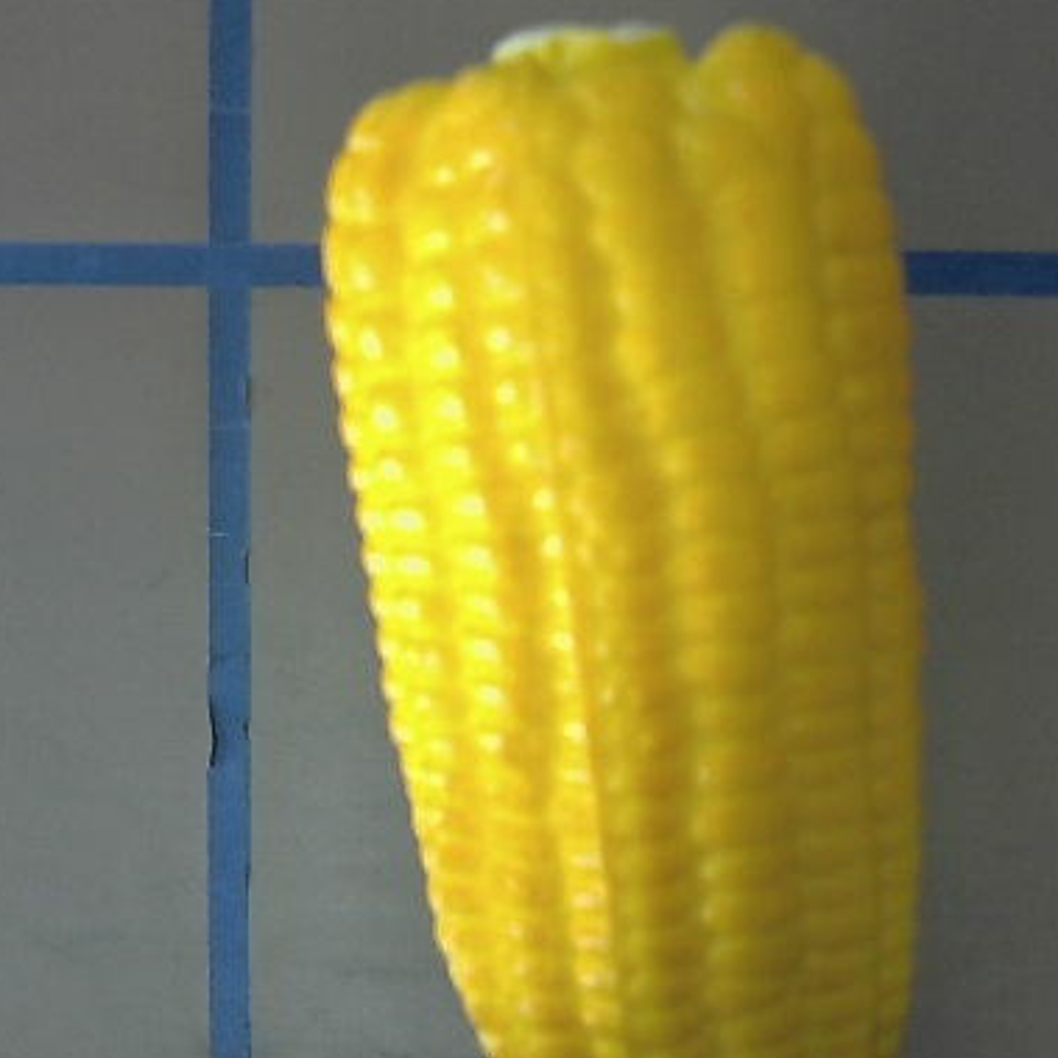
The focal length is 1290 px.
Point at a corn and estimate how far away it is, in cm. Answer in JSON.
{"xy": [623, 375], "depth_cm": 9.6}
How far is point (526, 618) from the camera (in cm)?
10.2
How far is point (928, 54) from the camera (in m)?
0.280
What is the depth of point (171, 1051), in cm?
31.8
